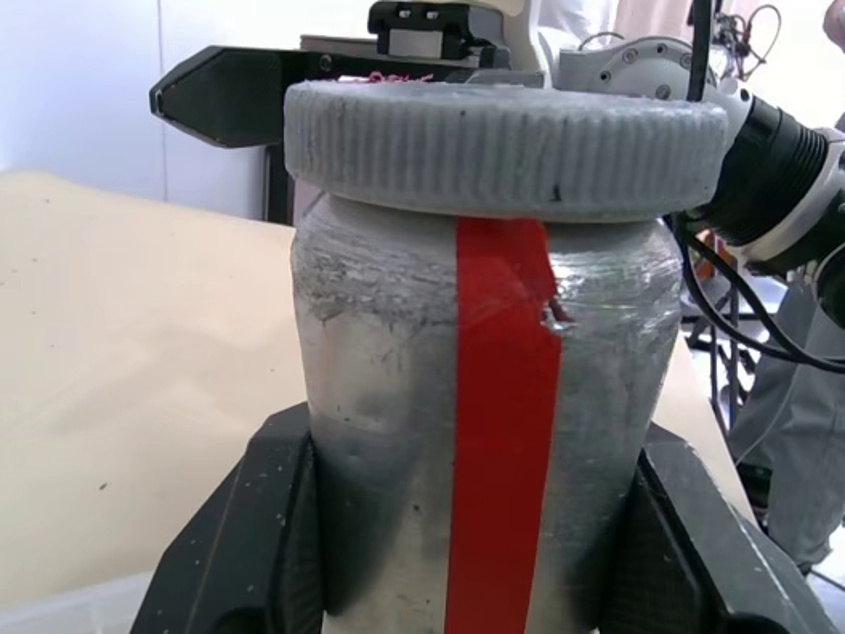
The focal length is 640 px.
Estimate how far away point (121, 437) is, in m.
0.339
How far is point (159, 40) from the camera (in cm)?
85.9
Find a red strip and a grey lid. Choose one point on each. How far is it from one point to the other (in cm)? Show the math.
Red strip: at (509, 353), depth ~ 6.0 cm
Grey lid: at (465, 150), depth ~ 5.7 cm
Difference in the image plane ~ 1.9 cm
Depth difference = 6.0 - 5.7 = 0.3 cm
Total distance = sqrt(difference in the image plane**2 + depth difference**2) = sqrt(1.9**2 + 0.3**2) = 1.9 cm
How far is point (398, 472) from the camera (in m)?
0.066
